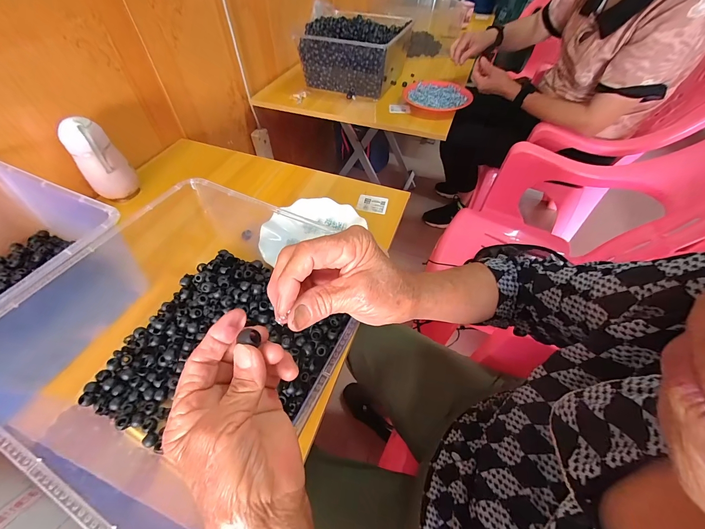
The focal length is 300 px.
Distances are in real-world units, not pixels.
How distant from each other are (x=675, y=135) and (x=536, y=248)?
0.396m

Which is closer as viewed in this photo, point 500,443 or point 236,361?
point 236,361

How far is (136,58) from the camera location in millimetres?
599

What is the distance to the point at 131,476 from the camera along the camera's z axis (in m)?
0.318

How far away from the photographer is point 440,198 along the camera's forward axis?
136.3 centimetres

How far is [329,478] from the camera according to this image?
1.367 ft

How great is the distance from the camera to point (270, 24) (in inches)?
34.97

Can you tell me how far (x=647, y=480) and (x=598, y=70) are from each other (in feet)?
2.958

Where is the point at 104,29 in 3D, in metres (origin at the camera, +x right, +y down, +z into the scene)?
(-0.447, -0.423, 0.534)

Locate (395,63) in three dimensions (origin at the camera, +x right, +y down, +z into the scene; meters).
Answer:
(0.151, -0.704, 1.038)

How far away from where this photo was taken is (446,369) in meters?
0.467

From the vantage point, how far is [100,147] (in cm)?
51.5

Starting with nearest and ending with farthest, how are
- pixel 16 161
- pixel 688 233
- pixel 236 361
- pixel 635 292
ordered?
1. pixel 236 361
2. pixel 635 292
3. pixel 16 161
4. pixel 688 233

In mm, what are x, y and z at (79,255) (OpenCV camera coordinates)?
(-295, -9, 320)

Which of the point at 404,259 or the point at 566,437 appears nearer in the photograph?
the point at 566,437

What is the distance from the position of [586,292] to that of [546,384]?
0.088 metres

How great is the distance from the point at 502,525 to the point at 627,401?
12.9cm

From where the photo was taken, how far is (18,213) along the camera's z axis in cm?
50.1

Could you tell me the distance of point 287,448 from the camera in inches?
7.67

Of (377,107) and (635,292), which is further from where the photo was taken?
(377,107)

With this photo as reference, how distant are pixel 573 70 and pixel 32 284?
3.719 ft

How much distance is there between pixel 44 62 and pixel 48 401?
1.686 feet

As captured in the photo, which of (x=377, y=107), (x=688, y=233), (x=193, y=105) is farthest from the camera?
(x=377, y=107)
